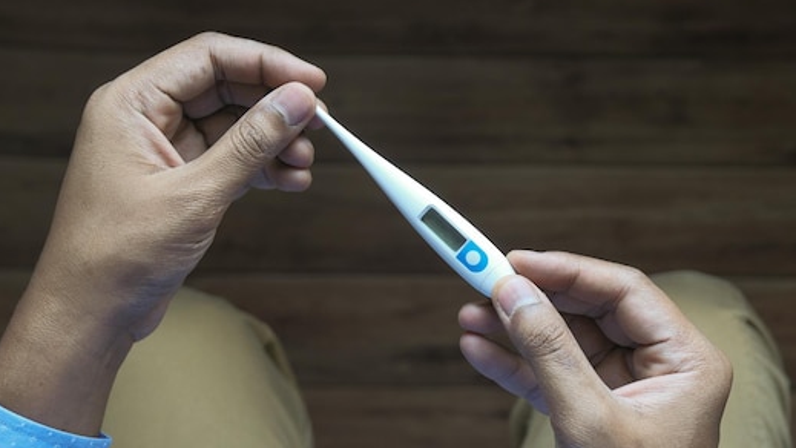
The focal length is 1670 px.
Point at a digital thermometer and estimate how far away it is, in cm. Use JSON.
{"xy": [430, 217], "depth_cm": 76.7}
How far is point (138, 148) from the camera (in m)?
0.740
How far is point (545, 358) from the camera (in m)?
0.674
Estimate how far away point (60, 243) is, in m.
0.725
